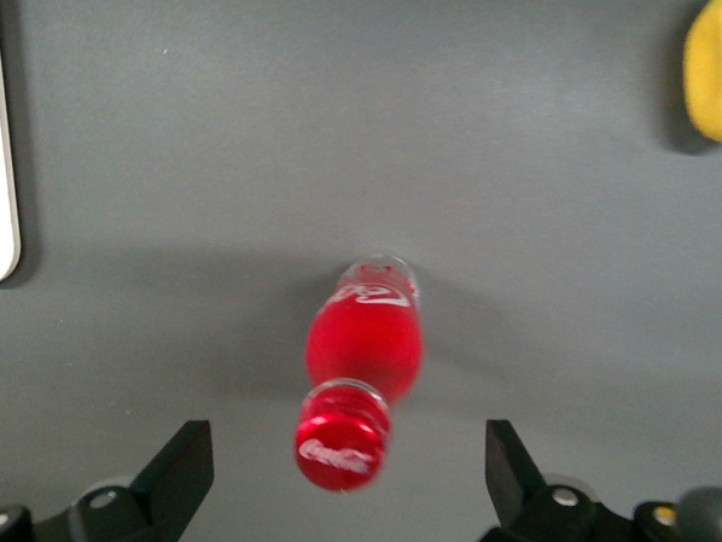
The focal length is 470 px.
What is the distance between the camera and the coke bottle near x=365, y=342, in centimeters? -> 17.0 centimeters
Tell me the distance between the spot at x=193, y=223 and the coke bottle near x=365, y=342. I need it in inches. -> 7.4 inches
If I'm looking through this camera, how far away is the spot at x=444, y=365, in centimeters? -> 31.5 centimeters
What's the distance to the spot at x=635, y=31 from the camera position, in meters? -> 0.264 meters
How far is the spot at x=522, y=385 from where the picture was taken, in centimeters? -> 31.4 centimeters
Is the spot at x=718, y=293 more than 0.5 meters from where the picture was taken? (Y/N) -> N
